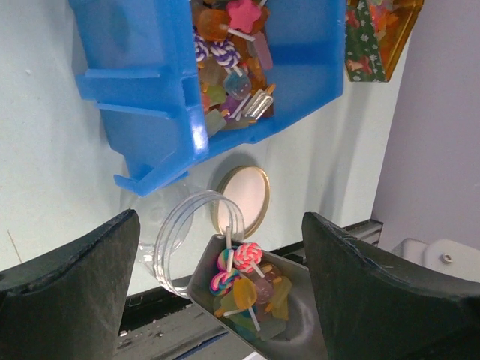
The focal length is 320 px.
Straight-line range from the fingertips to the blue bin at (141, 84): 75 mm.
The TCP must translate sideways to align with the jar at (174, 211), by 33 mm left.
The along-axis distance from the fingertips to the jar at (174, 211) works out to 49 mm.
